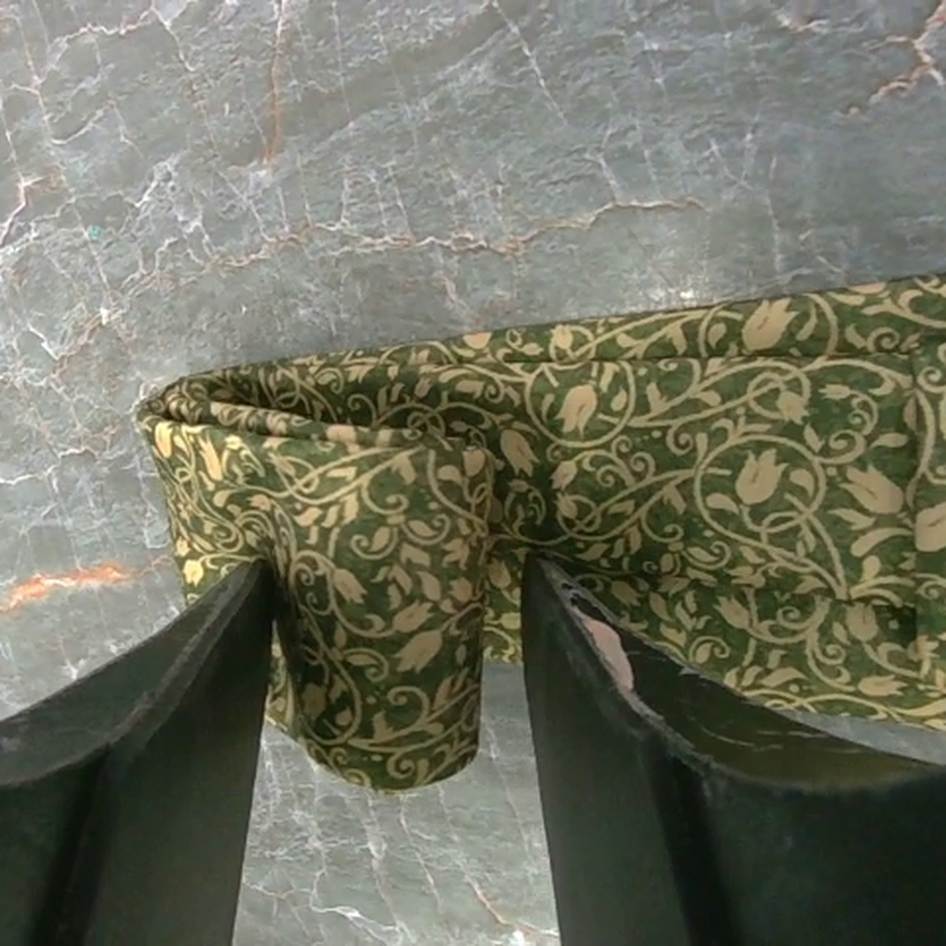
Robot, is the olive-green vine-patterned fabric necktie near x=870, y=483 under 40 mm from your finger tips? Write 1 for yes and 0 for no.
0

